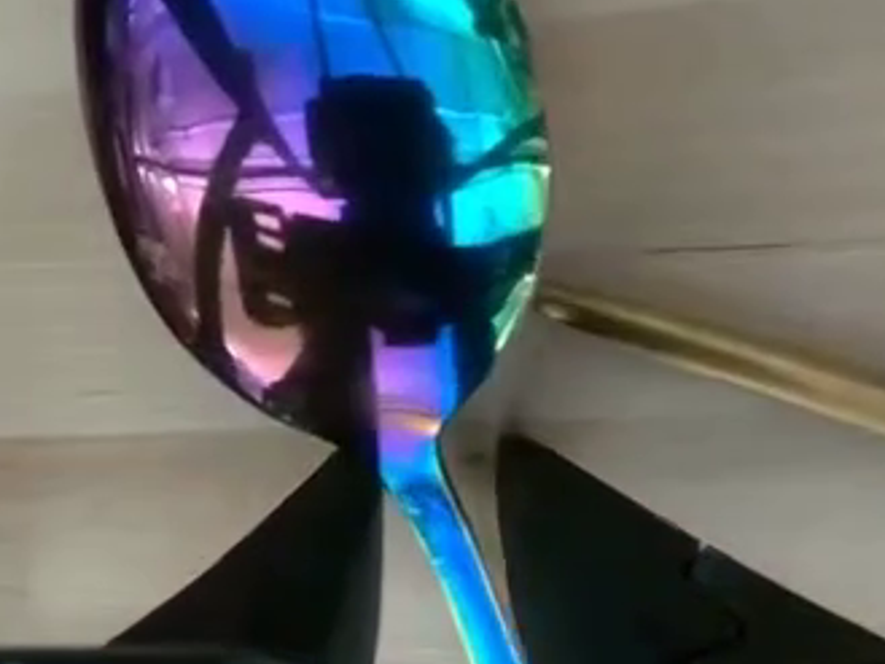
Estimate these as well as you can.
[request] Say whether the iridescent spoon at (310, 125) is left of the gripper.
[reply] Yes
